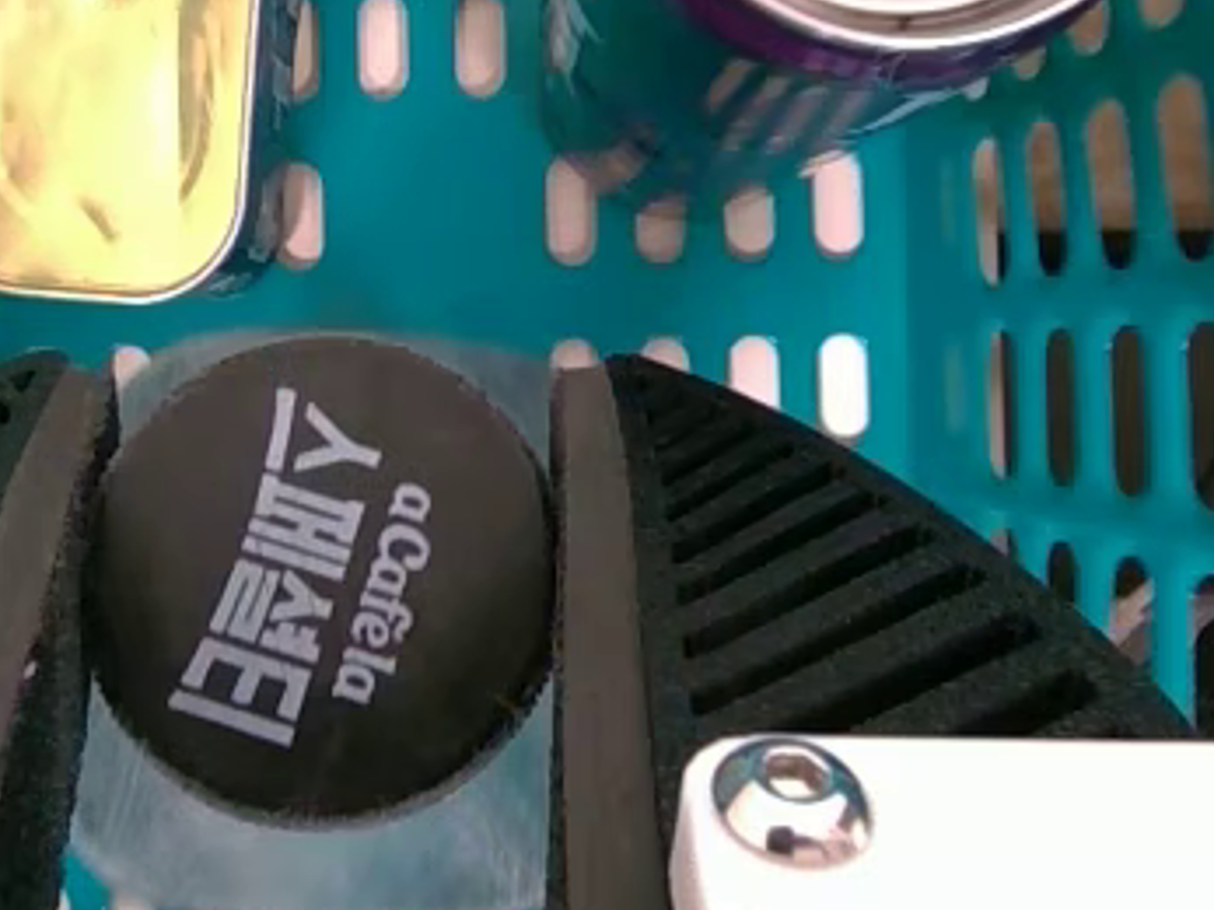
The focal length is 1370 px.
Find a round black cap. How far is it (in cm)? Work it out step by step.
Position in the image: (327, 544)
Endpoints: (320, 337), (320, 817)
Span in the image = 817 - 337 = 480 px
True span ≈ 3.7 cm
Distance from the camera = focal length * true span / span in the image = 1370 * 3.7 / 480 = 10.6 cm
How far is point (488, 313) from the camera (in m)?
0.28
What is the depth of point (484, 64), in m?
0.28
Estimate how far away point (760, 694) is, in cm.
8.4
